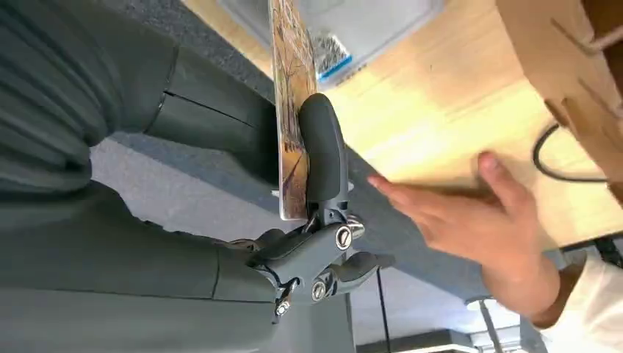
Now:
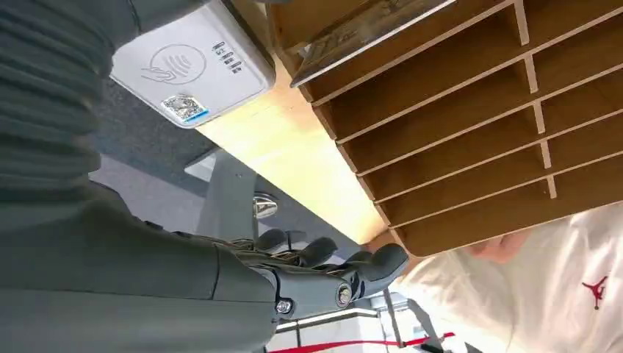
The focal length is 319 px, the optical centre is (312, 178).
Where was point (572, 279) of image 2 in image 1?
out of view
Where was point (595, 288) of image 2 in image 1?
out of view
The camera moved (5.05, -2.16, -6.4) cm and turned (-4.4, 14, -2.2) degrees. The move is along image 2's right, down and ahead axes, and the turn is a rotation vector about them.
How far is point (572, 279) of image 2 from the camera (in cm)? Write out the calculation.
Same point in image 1: out of view, so can't triangulate
Depth by eye ≈ 55.4 cm
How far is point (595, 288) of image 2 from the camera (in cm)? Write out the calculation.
Same point in image 1: out of view, so can't triangulate
Depth by eye ≈ 55.2 cm
